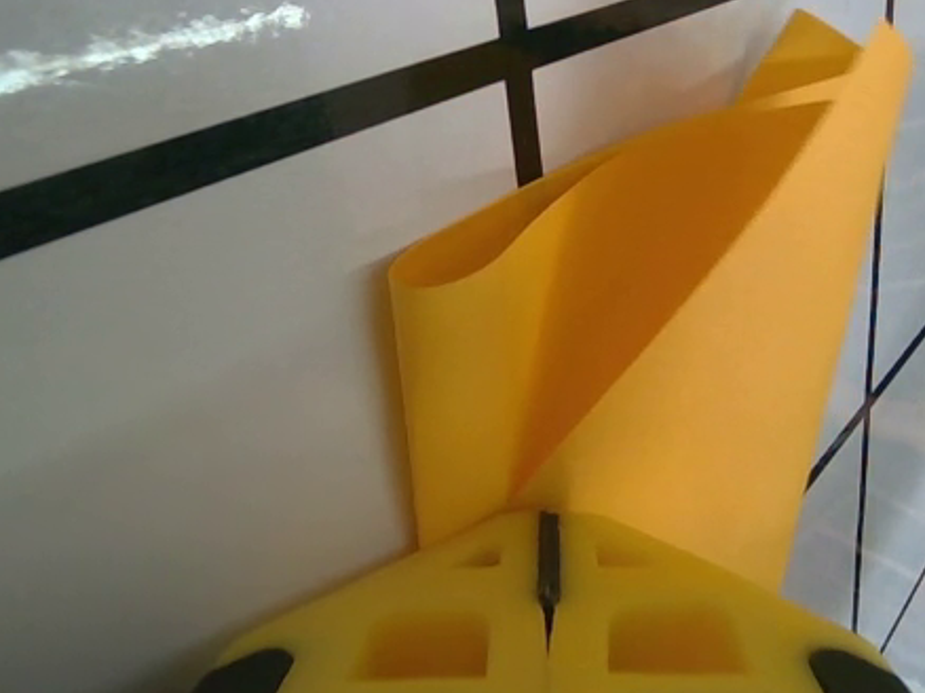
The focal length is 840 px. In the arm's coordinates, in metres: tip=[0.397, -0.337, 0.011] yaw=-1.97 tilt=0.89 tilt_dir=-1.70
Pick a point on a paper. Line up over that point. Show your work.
Paper: pixel (687, 309)
Going straight down, the gripper lands at: (523, 541)
Offset right in the image: about 0.012 m
Offset up in the image: about 0.028 m
Image right, in the arm's axes = (cos(yaw), sin(yaw)) = (cos(-1.97), sin(-1.97)) = (-0.389, -0.921)
Image up, in the arm's axes = (-sin(yaw), cos(yaw)) = (0.921, -0.389)
Move = offset right * image right + offset up * image up = 0.012 * (-0.389, -0.921) + 0.028 * (0.921, -0.389) = (0.021, -0.022) m
Goal = tip + move = (0.397, -0.337) + (0.021, -0.022) = (0.418, -0.359) m
Length of the move = sqrt(0.021^2 + (-0.022)^2) = 0.030 m
Already lined up (within 0.02 m)? 0.030 >= 0.02, so no
